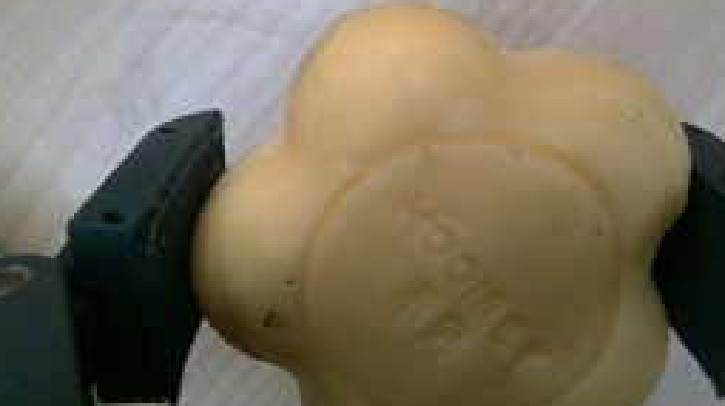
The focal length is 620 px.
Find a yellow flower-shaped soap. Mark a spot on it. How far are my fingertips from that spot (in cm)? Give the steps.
Where the fingertips would meet: pixel (411, 186), depth ≈ 11.4 cm
Yellow flower-shaped soap: pixel (427, 239), depth ≈ 6.6 cm
Ahead = object depth - fingertip depth = 6.6 - 11.4 = -4.8 cm
Right of the fingertips ≈ -0.2 cm
Down from the fingertips ≈ 0.3 cm
Straight-line distance = √(ahead² + right² + down²) = √((-4.8)² + (-0.2)² + 0.3²) = 4.8 cm
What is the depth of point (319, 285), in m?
0.067
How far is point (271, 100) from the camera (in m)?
0.139
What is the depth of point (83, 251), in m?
0.068
